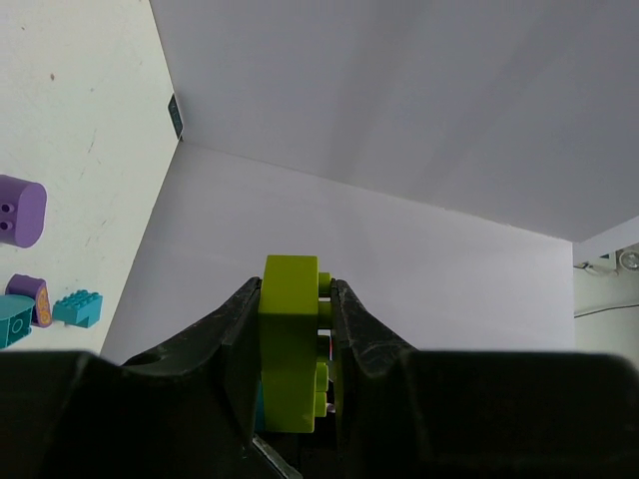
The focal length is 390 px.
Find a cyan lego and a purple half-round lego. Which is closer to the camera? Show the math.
Cyan lego: at (78, 308), depth ≈ 50.2 cm
Purple half-round lego: at (23, 199), depth ≈ 34.7 cm
Depths: 34.7 < 50.2
Answer: purple half-round lego
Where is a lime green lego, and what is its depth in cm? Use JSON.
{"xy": [290, 294], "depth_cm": 13.0}
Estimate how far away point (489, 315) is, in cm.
84.9
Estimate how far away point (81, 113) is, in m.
0.46
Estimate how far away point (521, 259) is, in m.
0.90
